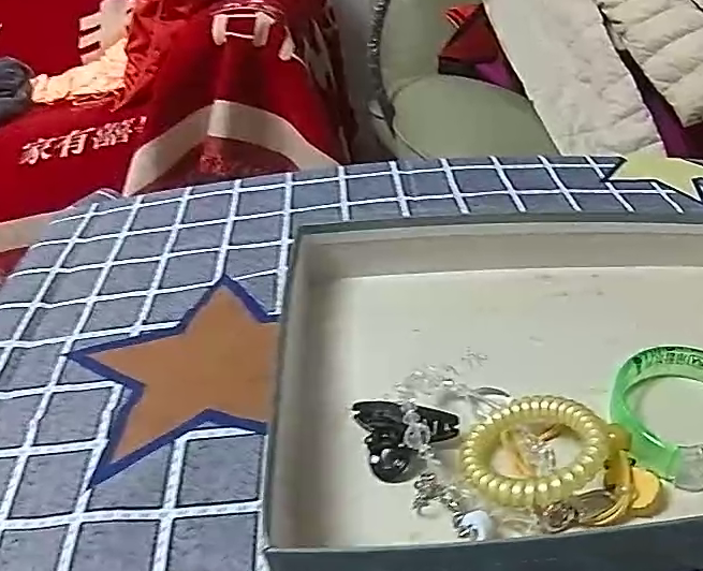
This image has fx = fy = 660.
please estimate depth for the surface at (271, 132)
96.2 cm
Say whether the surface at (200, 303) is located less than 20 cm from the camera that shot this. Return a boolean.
false
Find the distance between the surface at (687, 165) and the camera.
50.3 cm
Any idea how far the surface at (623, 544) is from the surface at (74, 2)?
162.7 cm
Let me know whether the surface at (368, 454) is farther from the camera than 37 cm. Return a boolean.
false
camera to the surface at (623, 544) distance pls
18.0 cm
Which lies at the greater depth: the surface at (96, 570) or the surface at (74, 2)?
the surface at (74, 2)
